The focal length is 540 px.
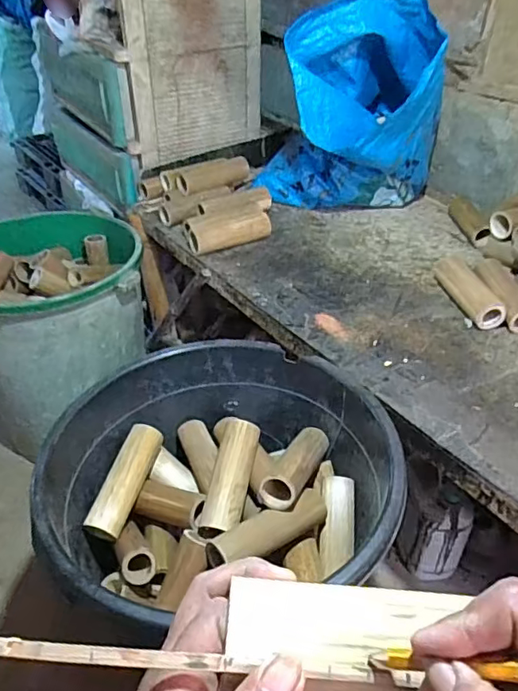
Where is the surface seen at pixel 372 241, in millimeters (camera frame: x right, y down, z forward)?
(258, -236, 1225)

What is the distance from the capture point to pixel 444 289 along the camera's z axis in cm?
104.5

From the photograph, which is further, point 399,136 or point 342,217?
point 342,217

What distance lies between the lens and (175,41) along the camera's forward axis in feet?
4.250

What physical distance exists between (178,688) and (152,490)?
65.6cm

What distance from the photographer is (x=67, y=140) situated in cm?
161.8

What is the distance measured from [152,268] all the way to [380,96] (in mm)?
716

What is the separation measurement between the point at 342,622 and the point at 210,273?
3.048 feet

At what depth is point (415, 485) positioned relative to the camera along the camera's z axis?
1046 mm

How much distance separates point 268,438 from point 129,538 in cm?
30.4

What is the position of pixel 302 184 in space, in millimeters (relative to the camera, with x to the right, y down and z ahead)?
(106, -393, 1313)

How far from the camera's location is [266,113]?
1.919m

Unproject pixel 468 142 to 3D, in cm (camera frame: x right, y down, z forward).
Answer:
(51.6, -50.0, 132.5)

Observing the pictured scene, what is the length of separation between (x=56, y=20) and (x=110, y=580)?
4.660 ft

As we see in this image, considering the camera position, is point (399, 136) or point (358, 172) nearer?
point (399, 136)

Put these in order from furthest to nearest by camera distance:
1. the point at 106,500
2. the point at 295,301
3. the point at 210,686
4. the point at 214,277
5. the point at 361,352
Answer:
1. the point at 214,277
2. the point at 295,301
3. the point at 361,352
4. the point at 106,500
5. the point at 210,686

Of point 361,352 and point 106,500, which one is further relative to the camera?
point 361,352

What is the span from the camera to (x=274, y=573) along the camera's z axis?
0.284 metres

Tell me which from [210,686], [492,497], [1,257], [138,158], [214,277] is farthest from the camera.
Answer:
[138,158]

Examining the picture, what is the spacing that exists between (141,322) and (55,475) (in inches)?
25.48

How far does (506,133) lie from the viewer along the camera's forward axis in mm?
1242

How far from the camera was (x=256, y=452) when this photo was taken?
0.874 m

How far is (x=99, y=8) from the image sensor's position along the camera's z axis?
1.334m
